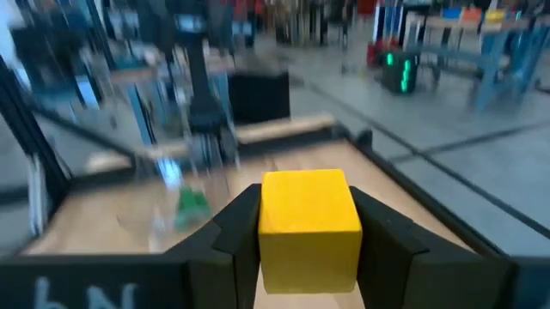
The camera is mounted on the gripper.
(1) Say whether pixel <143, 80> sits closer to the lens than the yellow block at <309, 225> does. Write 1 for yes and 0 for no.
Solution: 0
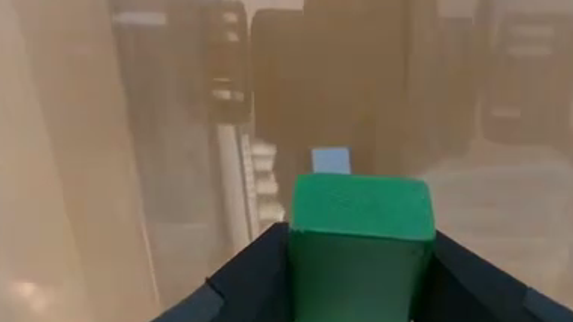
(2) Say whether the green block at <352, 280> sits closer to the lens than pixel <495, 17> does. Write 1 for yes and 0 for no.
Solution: 1
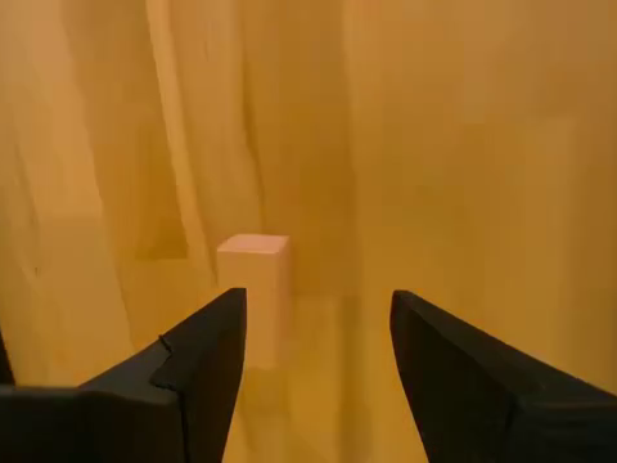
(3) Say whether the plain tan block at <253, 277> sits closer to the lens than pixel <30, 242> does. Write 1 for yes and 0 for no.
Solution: 1
